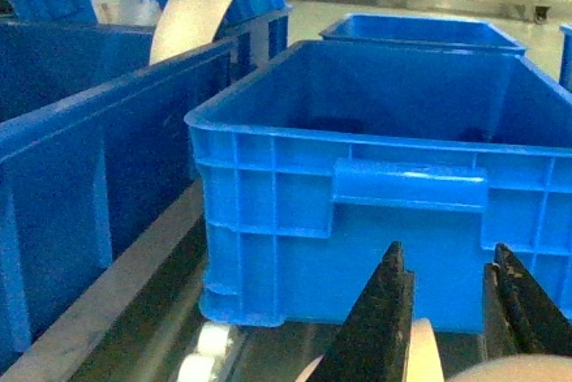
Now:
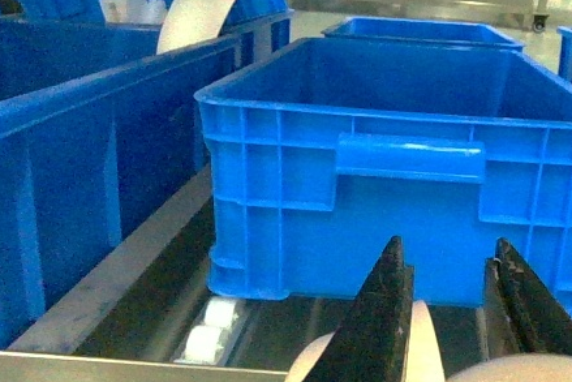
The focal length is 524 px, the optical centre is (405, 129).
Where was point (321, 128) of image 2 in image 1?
[317, 154]
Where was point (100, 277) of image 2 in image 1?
[90, 303]
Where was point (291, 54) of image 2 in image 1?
[287, 62]
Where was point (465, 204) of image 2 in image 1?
[467, 231]
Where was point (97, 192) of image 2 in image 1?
[85, 214]
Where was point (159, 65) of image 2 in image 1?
[151, 78]
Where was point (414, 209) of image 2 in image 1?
[414, 235]
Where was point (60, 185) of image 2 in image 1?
[46, 212]
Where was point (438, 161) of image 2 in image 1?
[439, 190]
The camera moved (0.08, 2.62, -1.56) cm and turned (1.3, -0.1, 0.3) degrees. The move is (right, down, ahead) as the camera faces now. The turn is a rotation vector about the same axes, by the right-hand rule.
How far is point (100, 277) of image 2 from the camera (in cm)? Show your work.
In image 1: (90, 303)
Lens distortion: small
Corrected for the turn = (90, 303) rotated by (-1.3, 0.1, -0.3) degrees = (90, 318)
Disparity in y = 318 - 277 = 41 px
Pixels from centre = 318 - 129 = 189 px
Depth = (focal length × move down - pixels from centre × move ahead) / disparity = (524 × 2.62 - 189 × (-1.56)) / 41 = (1372.88 - (-294.84)) / 41 = 1667.72 / 41 = 40.7 cm
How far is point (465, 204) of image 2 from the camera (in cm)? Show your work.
In image 1: (467, 231)
Lens distortion: small
Corrected for the turn = (467, 231) rotated by (-1.3, 0.1, -0.3) degrees = (469, 243)
Disparity in y = 243 - 204 = 39 px
Pixels from centre = 243 - 129 = 114 px
Depth = (focal length × move down - pixels from centre × move ahead) / disparity = (524 × 2.62 - 114 × (-1.56)) / 39 = (1372.88 - (-177.84)) / 39 = 1550.72 / 39 = 39.8 cm
